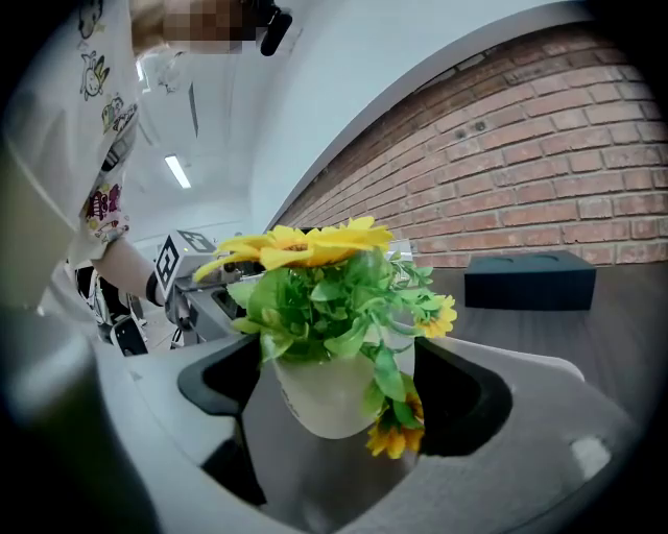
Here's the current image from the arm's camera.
Input: depth from camera for pixel <199, 180>
Round it.
Output: 262 centimeters
Input: Estimate the distance between the camera and pixel <362, 209>. Round it.
Output: 79 centimeters
Input: which one is more distant pixel <348, 211> or pixel <283, 163>
Output: Pixel <283, 163>
